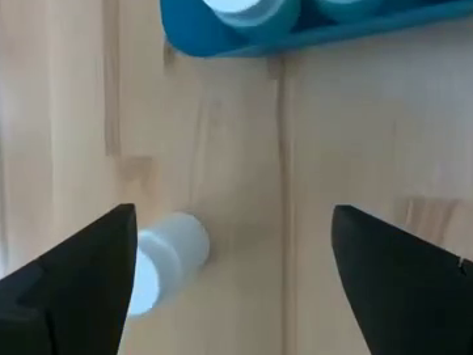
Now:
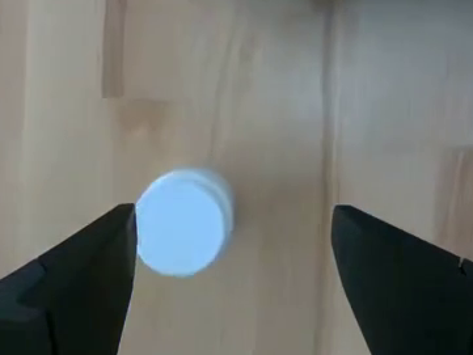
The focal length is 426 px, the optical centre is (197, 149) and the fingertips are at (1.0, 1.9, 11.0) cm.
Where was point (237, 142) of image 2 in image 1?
[210, 189]
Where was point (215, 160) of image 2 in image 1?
[193, 204]
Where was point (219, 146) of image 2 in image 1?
[196, 192]
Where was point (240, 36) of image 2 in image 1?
[208, 102]
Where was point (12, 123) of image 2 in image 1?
[46, 176]
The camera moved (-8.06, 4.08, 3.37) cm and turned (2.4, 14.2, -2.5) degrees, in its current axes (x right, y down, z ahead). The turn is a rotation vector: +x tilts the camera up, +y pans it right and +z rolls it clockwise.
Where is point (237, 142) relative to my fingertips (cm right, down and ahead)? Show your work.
In image 1: (210, 189)
Lens distortion: small
Without the rotation = (210, 189) rotated by (-2.4, -14.2, 2.5) degrees = (101, 207)
Parallax in x = 101 - 237 = -136 px
Pixels from centre = 101 - 197 = -96 px
Depth = (focal length * move right - pixels from centre * move ahead) / parallax = (426 * (-8.06) - (-96) * 3.37) / (-136) = (-3433.56 - (-323.52)) / (-136) = -3110.04 / (-136) = 22.9 cm
Right of the camera = (x - centre x) * depth / focal length = (237 - 197) * 22.9 / 426 = 2.2 cm
Down from the camera = (y - centre y) * depth / focal length = (142 - 149) * 22.9 / 426 = -0.4 cm
From the fingertips = (right, down, depth) - fingertips = (2.2, -0.4, 22.9) - (1.0, 1.9, 11.0) = (1.2, -2.3, 11.9) cm
Would the fingertips close on that exact spot? no
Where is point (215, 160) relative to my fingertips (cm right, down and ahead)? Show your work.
In image 1: (193, 204)
Lens distortion: small
Without the rotation = (193, 204) rotated by (-2.4, -14.2, 2.5) degrees = (82, 222)
Parallax in x = 82 - 215 = -133 px
Pixels from centre = 82 - 197 = -115 px
Depth = (focal length * move right - pixels from centre * move ahead) / parallax = (426 * (-8.06) - (-115) * 3.37) / (-133) = (-3433.56 - (-387.55)) / (-133) = -3046.01 / (-133) = 22.9 cm
Right of the camera = (x - centre x) * depth / focal length = (215 - 197) * 22.9 / 426 = 1.0 cm
Down from the camera = (y - centre y) * depth / focal length = (160 - 149) * 22.9 / 426 = 0.6 cm
From the fingertips = (right, down, depth) - fingertips = (1.0, 0.6, 22.9) - (1.0, 1.9, 11.0) = (0.0, -1.3, 11.9) cm
Would the fingertips close on that exact spot? no
